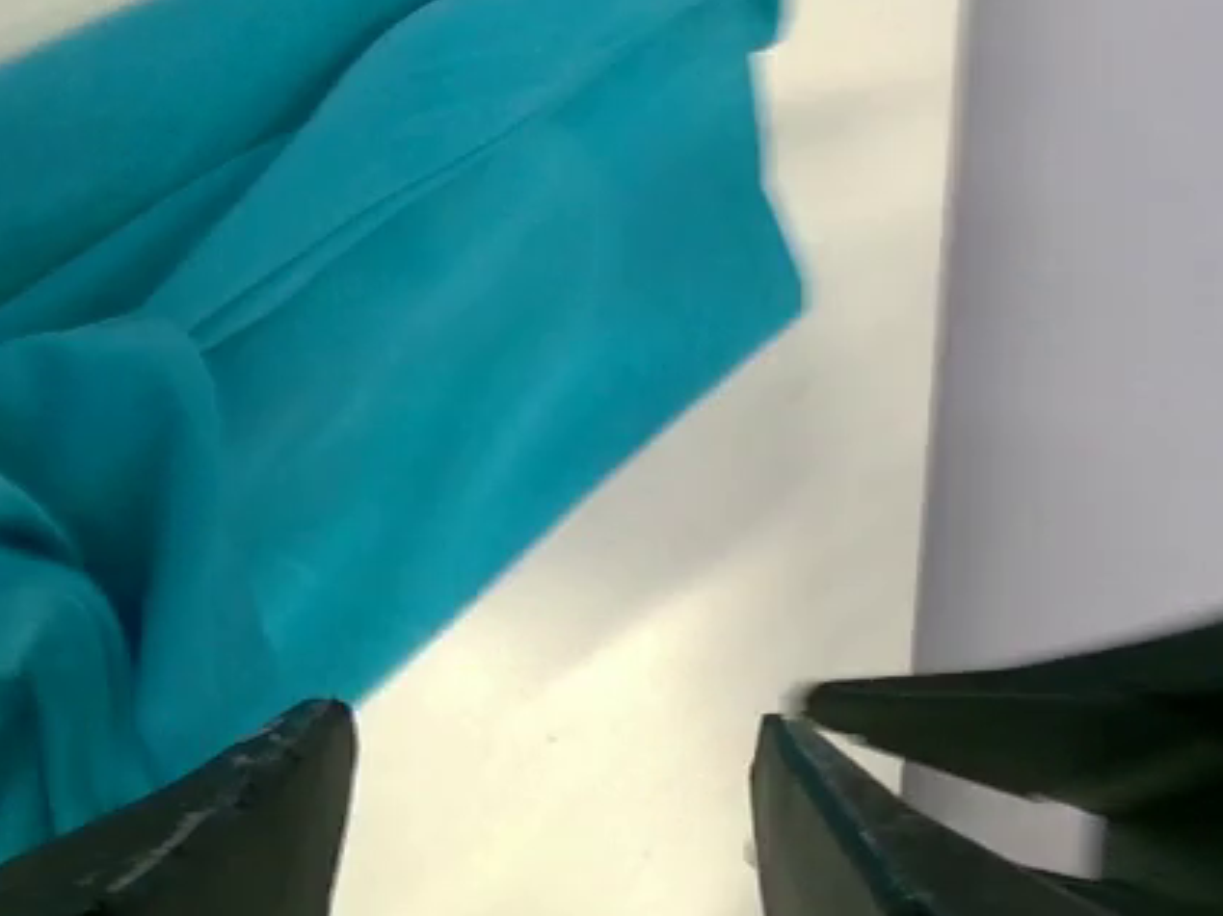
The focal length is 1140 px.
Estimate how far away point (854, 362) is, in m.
0.488
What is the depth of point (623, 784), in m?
0.445
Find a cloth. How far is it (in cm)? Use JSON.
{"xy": [119, 394], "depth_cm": 20.4}
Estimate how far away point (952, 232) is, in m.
0.535
